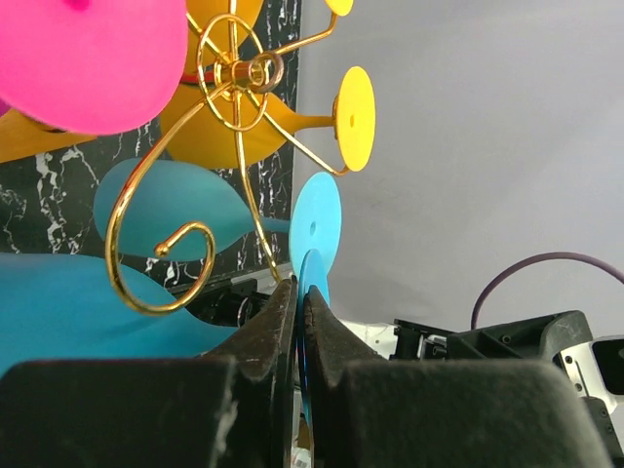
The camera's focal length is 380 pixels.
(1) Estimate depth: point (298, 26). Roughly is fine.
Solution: The depth is 81cm.
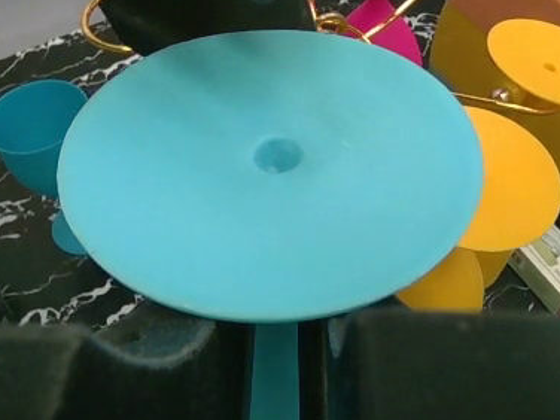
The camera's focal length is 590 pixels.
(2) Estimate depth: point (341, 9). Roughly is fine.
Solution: The depth is 83cm.
